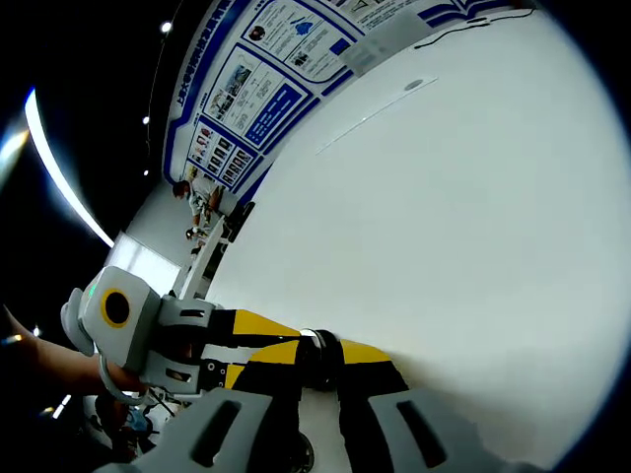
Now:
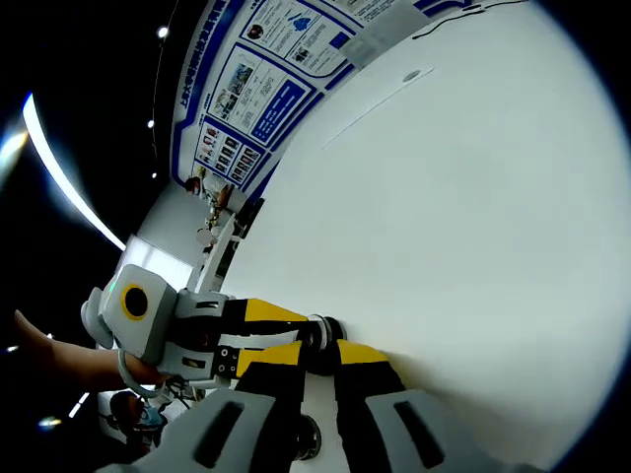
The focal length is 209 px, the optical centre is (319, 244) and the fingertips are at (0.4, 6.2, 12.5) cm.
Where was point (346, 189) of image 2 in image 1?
[341, 199]
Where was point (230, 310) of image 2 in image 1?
[216, 321]
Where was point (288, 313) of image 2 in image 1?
[279, 327]
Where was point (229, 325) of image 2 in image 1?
[215, 337]
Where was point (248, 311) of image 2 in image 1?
[237, 323]
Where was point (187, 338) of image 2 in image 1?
[171, 348]
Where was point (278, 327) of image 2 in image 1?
[268, 341]
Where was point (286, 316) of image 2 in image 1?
[277, 330]
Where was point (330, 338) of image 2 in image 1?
[324, 352]
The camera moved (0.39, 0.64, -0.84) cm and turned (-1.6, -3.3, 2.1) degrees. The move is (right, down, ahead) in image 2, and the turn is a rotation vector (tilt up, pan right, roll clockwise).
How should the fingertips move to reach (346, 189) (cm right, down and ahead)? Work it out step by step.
Same point in image 1: (341, 199)
Lens distortion: small
Corrected for the turn = (341, 199) rotated by (1.6, 3.3, -2.1) degrees = (352, 191)
Parallax in x = 352 - 346 = 6 px, too small to triangulate
Depth by eye ≈ 24.0 cm
Right of the camera = (x - centre x) · depth / focal length = (346 - 319) · 24.0 / 209 = 3.1 cm
Down from the camera = (y - centre y) · depth / focal length = (189 - 244) · 24.0 / 209 = -6.3 cm
Offset = (right, down, depth) - fingertips = (3.1, -6.3, 24.0) - (0.4, 6.2, 12.5) = (2.7, -12.5, 11.5) cm
Between the fingers? no
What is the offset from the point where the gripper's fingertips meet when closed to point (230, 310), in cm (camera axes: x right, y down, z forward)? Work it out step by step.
Same point in image 1: (216, 321)
Lens distortion: too large to triangulate
Depth by eye ≈ 14.5 cm
Right of the camera ≈ -6.9 cm
Down from the camera ≈ 5.2 cm
Offset = (right, down, depth) - fingertips = (-6.9, 5.2, 14.5) - (0.4, 6.2, 12.5) = (-7.3, -1.0, 2.0) cm
Between the fingers? no
